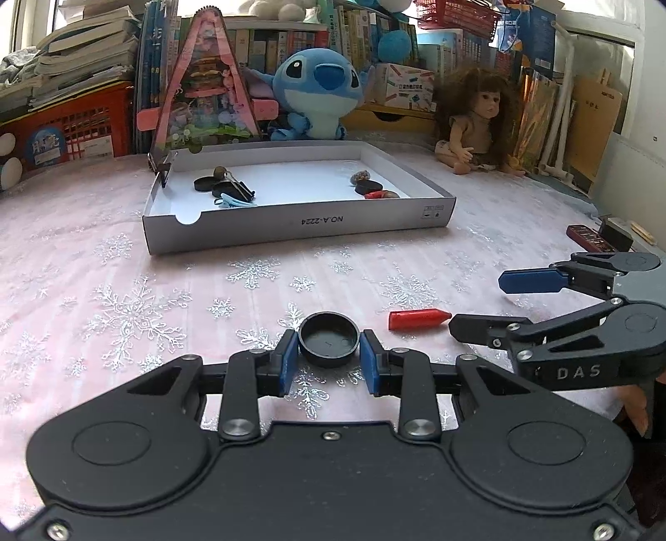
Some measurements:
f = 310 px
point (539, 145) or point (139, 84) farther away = point (539, 145)
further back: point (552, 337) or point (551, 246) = point (551, 246)
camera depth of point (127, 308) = 177 mm
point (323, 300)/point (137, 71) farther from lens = point (137, 71)
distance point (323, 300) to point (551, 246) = 318 mm
